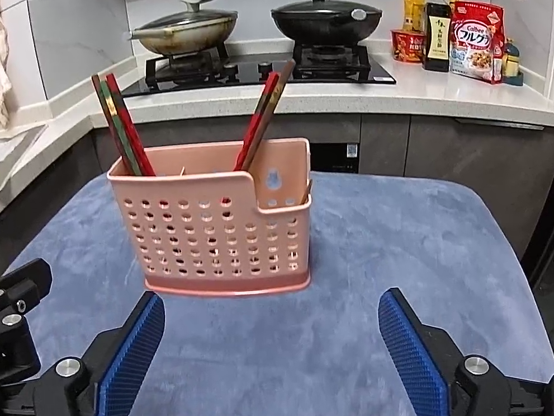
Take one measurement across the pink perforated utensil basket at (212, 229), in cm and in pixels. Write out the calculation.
Actual size ≈ 15.9 cm
Edges: (207, 143), (215, 295)
Size in the image = √((215 − 207)² + (295 − 143)²) = 152 px
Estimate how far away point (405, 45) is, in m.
1.011
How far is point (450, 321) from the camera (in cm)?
31.0
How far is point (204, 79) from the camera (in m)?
0.912
